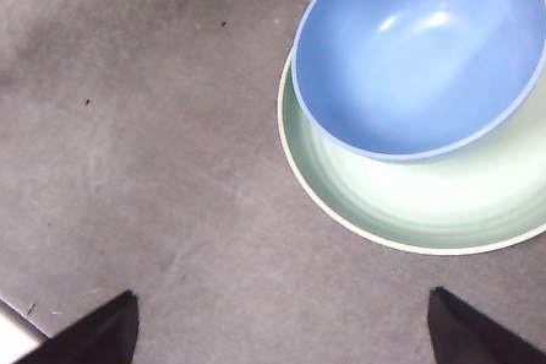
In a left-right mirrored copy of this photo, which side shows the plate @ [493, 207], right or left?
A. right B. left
B.
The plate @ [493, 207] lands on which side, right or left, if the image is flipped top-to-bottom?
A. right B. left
A.
